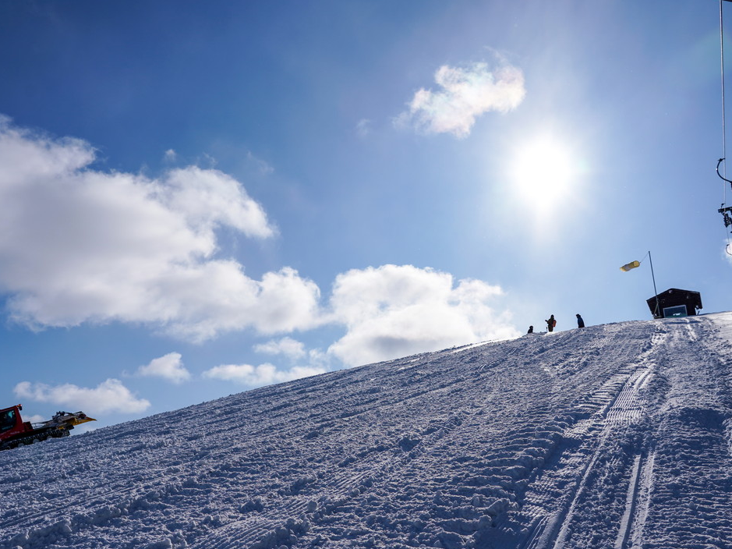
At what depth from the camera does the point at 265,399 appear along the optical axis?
1288 centimetres

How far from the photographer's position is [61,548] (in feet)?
13.7

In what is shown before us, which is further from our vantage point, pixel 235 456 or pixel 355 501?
pixel 235 456

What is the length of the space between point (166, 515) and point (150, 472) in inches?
76.7

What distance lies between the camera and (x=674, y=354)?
1017 cm

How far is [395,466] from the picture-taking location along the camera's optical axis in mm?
5636

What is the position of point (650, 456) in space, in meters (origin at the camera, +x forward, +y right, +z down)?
(4.80, 2.78, 1.81)

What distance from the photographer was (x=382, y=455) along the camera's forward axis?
622 cm

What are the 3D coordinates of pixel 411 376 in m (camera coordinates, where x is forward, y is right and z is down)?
(12.86, 1.19, 2.80)

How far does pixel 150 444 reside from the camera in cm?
873

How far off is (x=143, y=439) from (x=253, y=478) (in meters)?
4.85

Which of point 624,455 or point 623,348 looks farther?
point 623,348

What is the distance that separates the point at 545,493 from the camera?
4.34m

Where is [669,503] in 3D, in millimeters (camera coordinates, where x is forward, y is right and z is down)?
(3907, 2417, 1850)

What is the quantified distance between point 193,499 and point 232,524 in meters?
1.07

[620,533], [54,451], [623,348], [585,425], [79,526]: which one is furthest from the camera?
[623,348]

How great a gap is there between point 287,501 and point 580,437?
3.42 meters

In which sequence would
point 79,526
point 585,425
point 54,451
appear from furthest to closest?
point 54,451, point 585,425, point 79,526

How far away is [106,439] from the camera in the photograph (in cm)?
1036

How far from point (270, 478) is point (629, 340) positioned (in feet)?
34.9

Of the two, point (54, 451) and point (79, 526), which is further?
point (54, 451)

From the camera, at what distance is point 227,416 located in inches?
431

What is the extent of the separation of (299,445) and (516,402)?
3599 mm
